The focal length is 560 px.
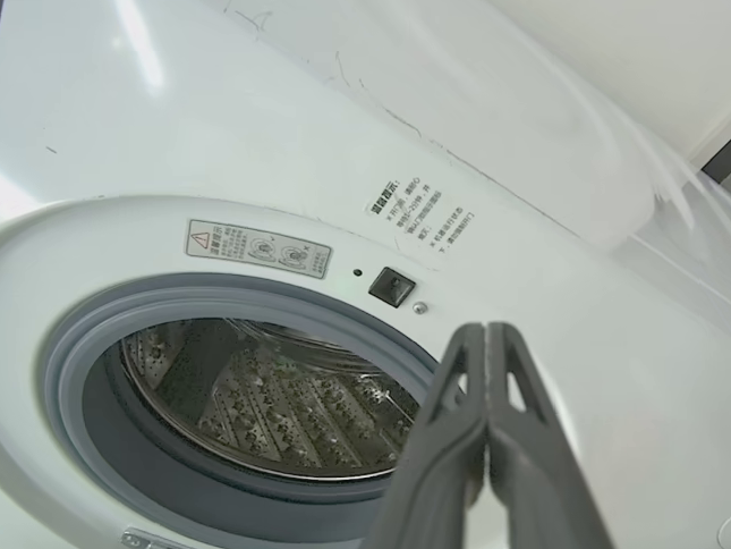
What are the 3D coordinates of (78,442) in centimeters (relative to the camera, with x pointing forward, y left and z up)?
(49.2, 22.9, -13.7)

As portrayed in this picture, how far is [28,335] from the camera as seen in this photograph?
42.5cm

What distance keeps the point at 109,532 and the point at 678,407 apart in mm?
539

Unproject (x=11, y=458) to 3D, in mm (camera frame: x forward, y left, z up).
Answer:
(527, 300, -159)

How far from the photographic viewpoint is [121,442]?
1.751 feet

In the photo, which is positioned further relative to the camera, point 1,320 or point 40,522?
point 40,522

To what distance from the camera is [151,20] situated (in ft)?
0.870

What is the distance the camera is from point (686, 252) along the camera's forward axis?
386 millimetres

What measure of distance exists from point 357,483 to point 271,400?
25.8cm

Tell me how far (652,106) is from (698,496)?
62.7 cm

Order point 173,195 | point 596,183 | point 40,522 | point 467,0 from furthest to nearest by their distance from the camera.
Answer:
point 467,0 → point 40,522 → point 596,183 → point 173,195

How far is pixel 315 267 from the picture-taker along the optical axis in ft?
1.146

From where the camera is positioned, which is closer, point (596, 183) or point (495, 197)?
point (495, 197)

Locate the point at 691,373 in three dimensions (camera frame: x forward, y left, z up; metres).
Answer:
(0.322, -0.207, -0.063)

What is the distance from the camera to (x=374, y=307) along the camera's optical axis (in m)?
0.362

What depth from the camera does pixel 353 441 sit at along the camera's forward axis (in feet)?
2.662

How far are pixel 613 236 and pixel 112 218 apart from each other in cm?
29.2

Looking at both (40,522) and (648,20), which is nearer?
(40,522)

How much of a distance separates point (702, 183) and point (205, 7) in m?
0.646

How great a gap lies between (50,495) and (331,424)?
365 mm

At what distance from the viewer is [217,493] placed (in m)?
0.585

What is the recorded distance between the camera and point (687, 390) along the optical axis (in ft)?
1.085

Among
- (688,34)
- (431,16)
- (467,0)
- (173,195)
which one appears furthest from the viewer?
(688,34)
